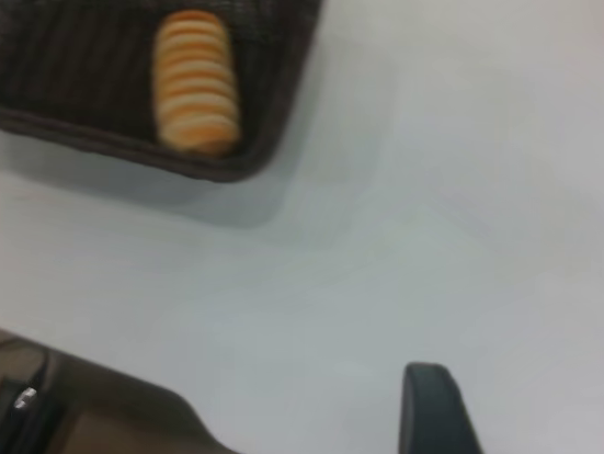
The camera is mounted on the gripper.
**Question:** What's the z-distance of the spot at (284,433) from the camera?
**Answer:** approx. 48.0 cm

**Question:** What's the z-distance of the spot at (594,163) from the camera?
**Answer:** approx. 55.6 cm

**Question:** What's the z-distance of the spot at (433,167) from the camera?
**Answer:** approx. 55.6 cm

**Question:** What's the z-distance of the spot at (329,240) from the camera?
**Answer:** approx. 53.4 cm

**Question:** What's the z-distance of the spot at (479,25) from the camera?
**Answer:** approx. 60.4 cm

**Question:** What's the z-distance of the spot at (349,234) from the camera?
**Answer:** approx. 53.6 cm

